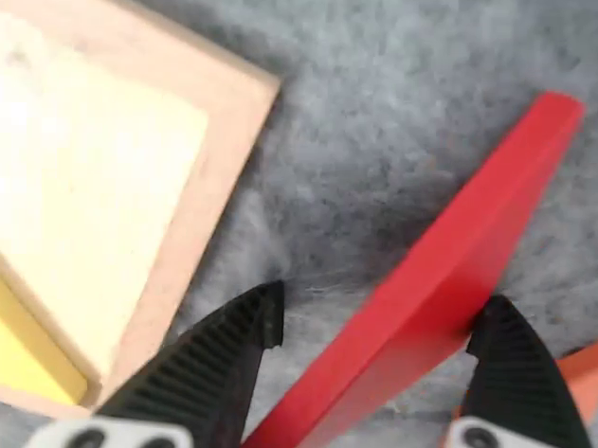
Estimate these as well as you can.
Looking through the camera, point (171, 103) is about 0.096m away.
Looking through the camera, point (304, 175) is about 0.105m away.
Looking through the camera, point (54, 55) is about 0.092m away.
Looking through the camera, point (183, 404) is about 0.082m away.
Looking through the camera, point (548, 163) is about 0.090m away.
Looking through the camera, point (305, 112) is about 0.097m away.
